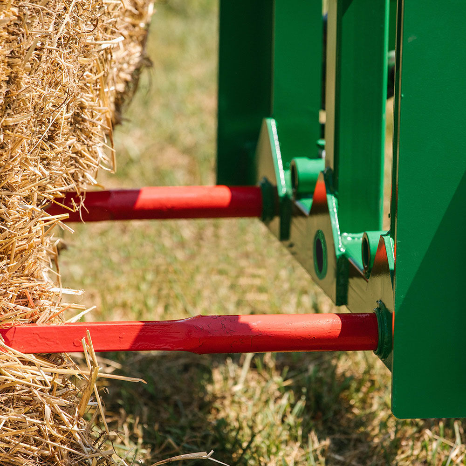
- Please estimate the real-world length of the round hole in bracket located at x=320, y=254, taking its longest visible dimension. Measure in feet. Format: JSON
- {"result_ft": 0.2}
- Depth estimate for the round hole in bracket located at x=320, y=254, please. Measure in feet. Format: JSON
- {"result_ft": 3.9}
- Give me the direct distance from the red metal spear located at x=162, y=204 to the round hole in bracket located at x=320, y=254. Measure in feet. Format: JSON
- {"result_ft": 0.8}
